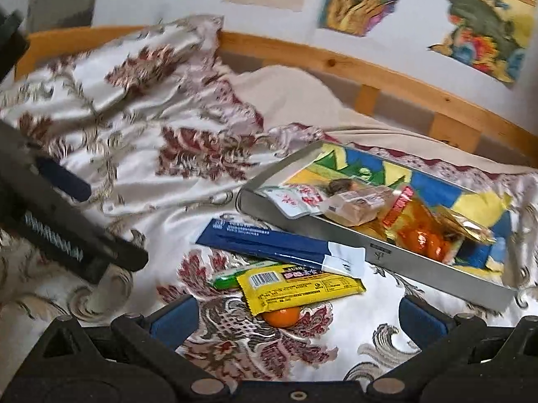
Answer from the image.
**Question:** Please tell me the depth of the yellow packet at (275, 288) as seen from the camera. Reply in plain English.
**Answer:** From the viewpoint of this photo, the yellow packet at (275, 288) is 25.3 cm away.

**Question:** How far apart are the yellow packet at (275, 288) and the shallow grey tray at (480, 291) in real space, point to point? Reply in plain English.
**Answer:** A straight line from the yellow packet at (275, 288) to the shallow grey tray at (480, 291) would be 21.4 cm long.

